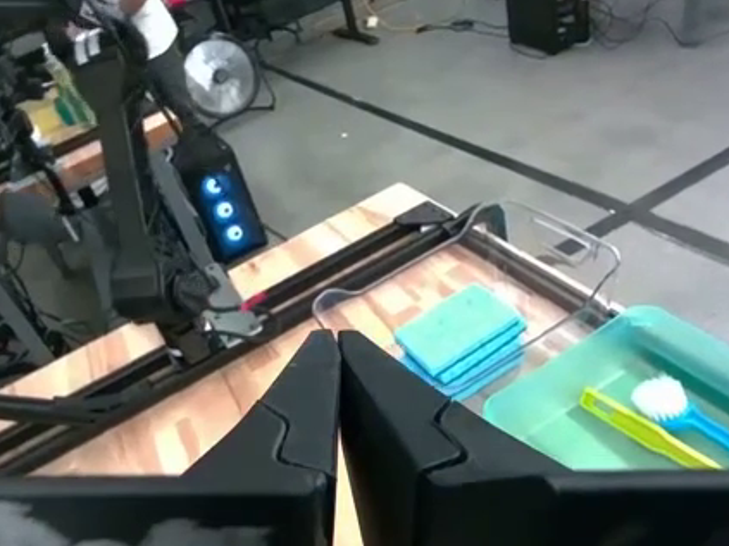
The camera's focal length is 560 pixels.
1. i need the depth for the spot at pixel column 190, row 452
About 57.6 cm.
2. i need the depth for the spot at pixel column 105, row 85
About 52.3 cm.
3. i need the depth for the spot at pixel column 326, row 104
About 372.4 cm.
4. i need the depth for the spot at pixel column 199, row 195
About 216.7 cm.
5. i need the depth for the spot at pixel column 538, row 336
About 60.3 cm.
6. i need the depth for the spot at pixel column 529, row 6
About 337.7 cm.
